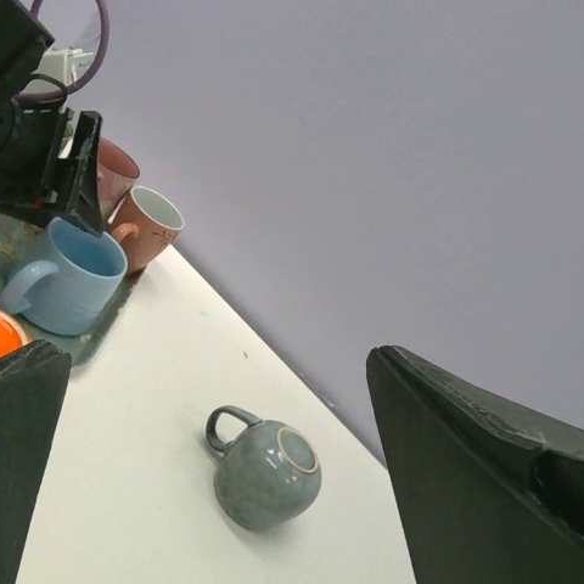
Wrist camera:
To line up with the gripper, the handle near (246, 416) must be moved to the left in this image.
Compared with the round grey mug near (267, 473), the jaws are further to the left in the image.
